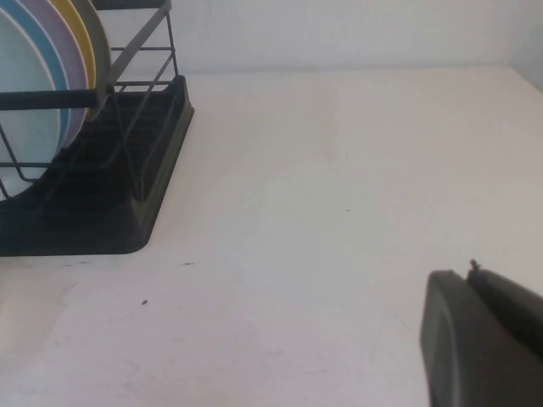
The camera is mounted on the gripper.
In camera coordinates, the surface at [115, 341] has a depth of 32.0 centimeters.
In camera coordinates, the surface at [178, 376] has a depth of 29.4 centimeters.
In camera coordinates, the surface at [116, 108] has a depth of 37.3 centimeters.
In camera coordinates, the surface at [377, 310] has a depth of 32.9 centimeters.
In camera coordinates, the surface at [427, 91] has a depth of 64.7 centimeters.
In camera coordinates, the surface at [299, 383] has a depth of 28.5 centimeters.
